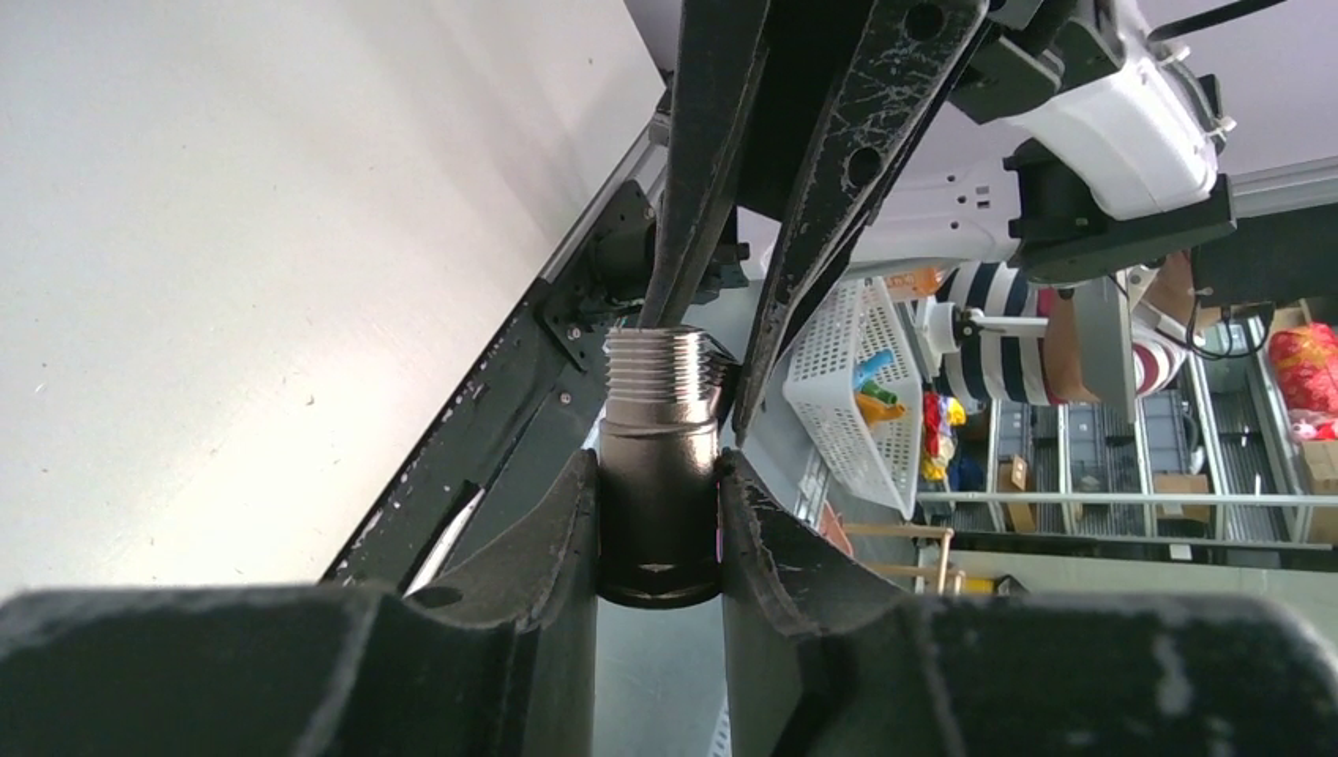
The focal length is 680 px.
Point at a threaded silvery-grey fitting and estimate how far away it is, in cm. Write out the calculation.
Pixel: (666, 369)
Opposite edges: (656, 606), (663, 328)
Span in the image = sqrt((663 - 656)^2 + (606 - 328)^2) = 278 px
Actual span ≈ 5.0 cm
Distance = focal length * actual span / span in the image = 680 * 5.0 / 278 = 12.2 cm
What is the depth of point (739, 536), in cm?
9.6
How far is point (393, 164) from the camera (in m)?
0.443
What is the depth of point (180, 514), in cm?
32.8
